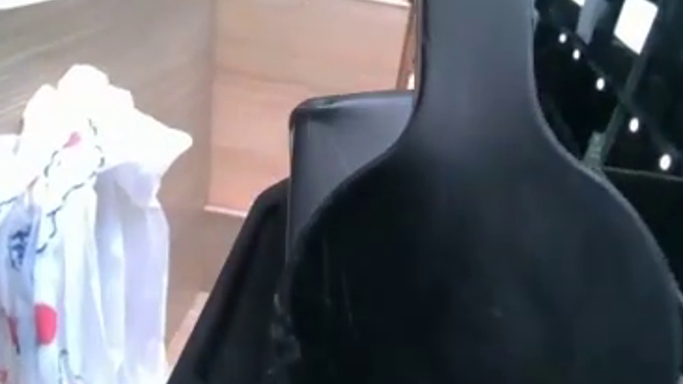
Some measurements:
Of point x=30, y=114 and point x=299, y=81, which sits deeper in the scene? point x=299, y=81
Point x=45, y=267 or point x=206, y=245: which one is nearer the camera? point x=45, y=267
Determine whether point x=223, y=138 is located at a distance greater than 2000 mm from the camera. (yes/no) no
Tell me the distance from the viewpoint to point x=299, y=2. 782 mm
Estimate depth: point x=219, y=27. 804 mm
How far is point x=299, y=81 from point x=206, y=245? 283 mm
Estimate how far point x=45, y=267 lies from point x=299, y=2 in the physical scene. 515 mm
What distance separates point x=30, y=114 from point x=219, y=27? 439 mm
